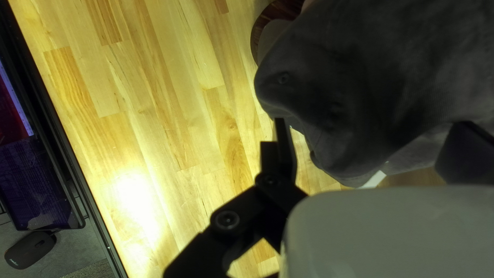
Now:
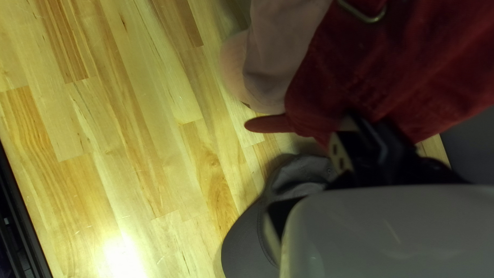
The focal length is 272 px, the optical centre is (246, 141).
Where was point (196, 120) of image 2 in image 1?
[219, 86]
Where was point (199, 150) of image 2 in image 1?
[219, 114]
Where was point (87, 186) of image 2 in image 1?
[124, 140]
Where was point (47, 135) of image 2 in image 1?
[88, 93]
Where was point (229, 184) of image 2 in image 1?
[244, 145]
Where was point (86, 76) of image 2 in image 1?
[119, 39]
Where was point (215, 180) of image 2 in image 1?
[232, 141]
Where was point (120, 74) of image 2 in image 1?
[150, 38]
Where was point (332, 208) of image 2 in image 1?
on the gripper
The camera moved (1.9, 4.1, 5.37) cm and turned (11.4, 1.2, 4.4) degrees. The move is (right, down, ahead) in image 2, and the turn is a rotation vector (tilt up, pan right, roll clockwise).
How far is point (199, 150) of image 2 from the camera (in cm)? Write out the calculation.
Same point in image 1: (219, 114)
Lens distortion: small
With the camera's turn undone = (219, 114) rotated by (-11.4, -1.2, -4.4) degrees = (213, 171)
Shift in y = 171 - 150 = 21 px
Pixels from centre = 171 - 141 = 30 px
Depth = (focal length · move down - pixels from centre · move ahead) / shift = (272 · 4.1 - 30 · 5.37) / 21 = (1115.2 - 161.1) / 21 = 954.1 / 21 = 45.4 cm
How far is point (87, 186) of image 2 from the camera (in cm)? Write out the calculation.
Same point in image 1: (124, 140)
Lens distortion: small
With the camera's turn undone = (124, 140) rotated by (-11.4, -1.2, -4.4) degrees = (117, 205)
Shift in x = 117 - 87 = 30 px
Pixels from centre = 117 - 246 = -129 px
Depth = (focal length · move right - pixels from centre · move ahead) / shift = (272 · 1.9 - (-129) · 5.37) / 30 = (516.8 - (-692.73)) / 30 = 1209.53 / 30 = 40.3 cm
